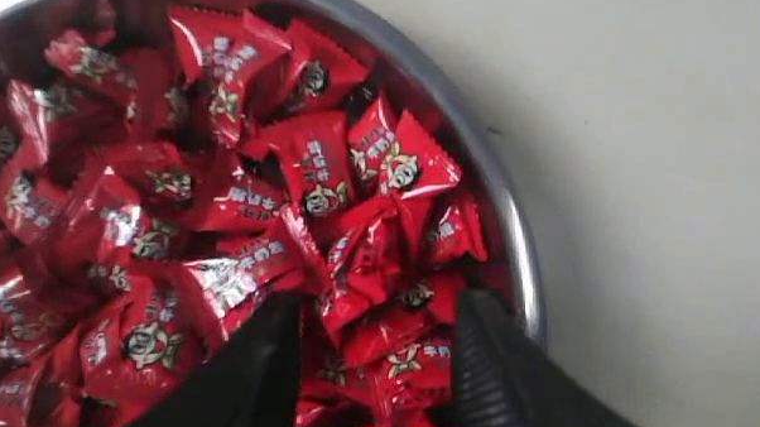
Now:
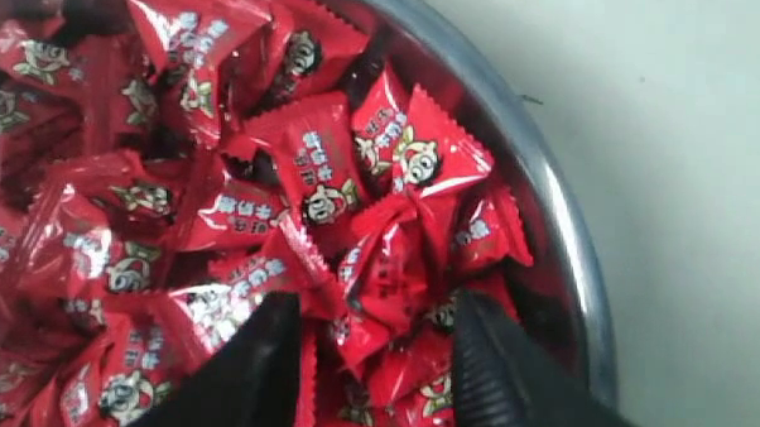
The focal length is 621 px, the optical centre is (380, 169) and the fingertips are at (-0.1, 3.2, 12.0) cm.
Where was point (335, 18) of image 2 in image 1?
[343, 52]
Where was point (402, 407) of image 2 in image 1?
[371, 371]
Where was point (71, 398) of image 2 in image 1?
[90, 346]
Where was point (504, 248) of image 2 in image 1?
[465, 246]
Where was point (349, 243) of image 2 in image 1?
[338, 233]
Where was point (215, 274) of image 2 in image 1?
[224, 251]
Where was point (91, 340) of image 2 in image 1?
[111, 299]
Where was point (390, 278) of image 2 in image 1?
[372, 261]
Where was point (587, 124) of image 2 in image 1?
[539, 154]
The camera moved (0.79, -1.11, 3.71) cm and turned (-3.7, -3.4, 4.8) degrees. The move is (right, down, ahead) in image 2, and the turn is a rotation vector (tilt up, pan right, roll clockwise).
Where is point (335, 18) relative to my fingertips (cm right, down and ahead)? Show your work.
In image 1: (343, 52)
Lens distortion: small
With the camera's turn undone = (343, 52) rotated by (3.7, 3.4, -4.8) degrees = (368, 12)
Shift in x = 368 - 335 = 33 px
Pixels from centre = 368 - 380 = -12 px
Depth = (focal length * move right - pixels from centre * move ahead) / shift = (621 * 0.79 - (-12) * 3.71) / 33 = (490.59 - (-44.52)) / 33 = 535.11 / 33 = 16.2 cm
Right of the camera = (x - centre x) * depth / focal length = (335 - 380) * 16.2 / 621 = -1.2 cm
Down from the camera = (y - centre y) * depth / focal length = (18 - 169) * 16.2 / 621 = -3.9 cm
From the fingertips = (right, down, depth) - fingertips = (-1.2, -3.9, 16.2) - (-0.1, 3.2, 12.0) = (-1.1, -7.1, 4.2) cm
Between the fingers? no
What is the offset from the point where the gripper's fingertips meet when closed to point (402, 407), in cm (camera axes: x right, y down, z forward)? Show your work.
In image 1: (371, 371)
Lens distortion: small
With the camera's turn undone = (371, 371) rotated by (3.7, 3.4, -4.8) degrees = (423, 326)
Shift in y = 326 - 407 = -81 px
Pixels from centre = 326 - 169 = 157 px
Depth = (focal length * move down - pixels from centre * move ahead) / shift = (621 * (-1.11) - 157 * 3.71) / (-81) = (-689.31 - 582.47) / (-81) = -1271.78 / (-81) = 15.7 cm
Right of the camera = (x - centre x) * depth / focal length = (402 - 380) * 15.7 / 621 = 0.6 cm
Down from the camera = (y - centre y) * depth / focal length = (407 - 169) * 15.7 / 621 = 6.0 cm
From the fingertips = (right, down, depth) - fingertips = (0.6, 6.0, 15.7) - (-0.1, 3.2, 12.0) = (0.7, 2.8, 3.7) cm
Between the fingers? no
